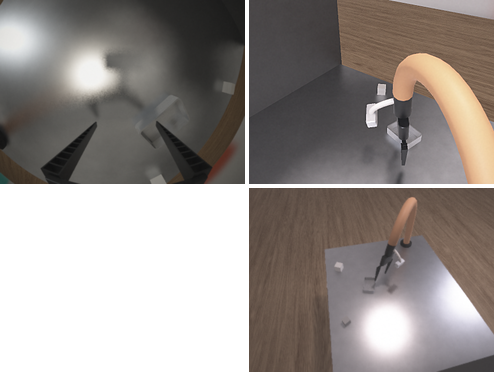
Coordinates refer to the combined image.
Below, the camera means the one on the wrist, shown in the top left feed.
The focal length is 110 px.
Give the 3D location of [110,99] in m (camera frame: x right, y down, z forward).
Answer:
(-0.021, 0.013, 0.187)

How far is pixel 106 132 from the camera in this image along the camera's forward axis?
0.657 feet

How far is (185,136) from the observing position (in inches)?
9.50

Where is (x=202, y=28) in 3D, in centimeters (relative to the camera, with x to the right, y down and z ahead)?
(20.3, -16.1, 18.5)

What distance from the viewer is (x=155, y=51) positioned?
0.18 m

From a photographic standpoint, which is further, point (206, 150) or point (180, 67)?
point (206, 150)

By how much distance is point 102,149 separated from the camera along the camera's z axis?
20.8cm

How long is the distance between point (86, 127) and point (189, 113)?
0.780 feet

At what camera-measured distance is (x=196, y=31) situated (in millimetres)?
184

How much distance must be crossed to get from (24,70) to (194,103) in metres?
0.39

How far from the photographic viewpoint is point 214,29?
0.19m

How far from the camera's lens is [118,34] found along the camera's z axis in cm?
16.5

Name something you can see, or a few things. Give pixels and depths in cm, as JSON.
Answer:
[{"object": "cube", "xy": [158, 180], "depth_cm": 25.1}]

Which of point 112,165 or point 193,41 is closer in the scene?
point 193,41

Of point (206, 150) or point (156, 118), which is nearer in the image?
point (156, 118)

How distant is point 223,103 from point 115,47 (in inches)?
15.06

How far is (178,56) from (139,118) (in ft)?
0.48

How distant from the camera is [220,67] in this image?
0.22 metres
